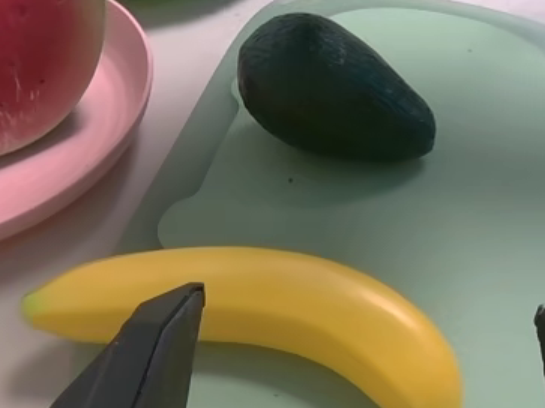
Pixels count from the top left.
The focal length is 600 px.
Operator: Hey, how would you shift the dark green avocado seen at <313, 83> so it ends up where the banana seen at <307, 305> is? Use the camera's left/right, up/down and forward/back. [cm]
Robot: left by 0.1 centimetres, down by 9.3 centimetres, back by 5.4 centimetres
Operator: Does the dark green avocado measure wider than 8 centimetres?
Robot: nope
